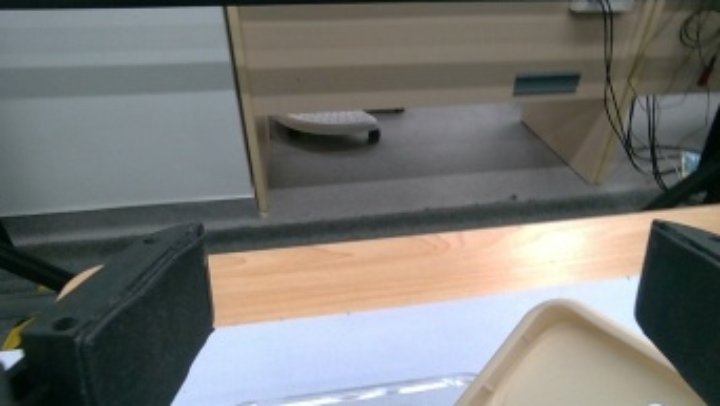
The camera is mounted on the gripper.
Between point 293,194 and point 295,137, the one more in the foreground is point 293,194.
Of point 87,171 and point 424,171, the more distant from the viewpoint is point 424,171.
In the comparison between point 207,306 and point 485,59, the closer to the camera is point 207,306.
Relative to the camera, point 346,135 sits at a depth of 1.90 metres.
The real-world distance between point 293,194 and point 424,171 is approximately 0.49 metres.
The straight-line distance between point 295,137 and point 485,59 is 0.89 metres.
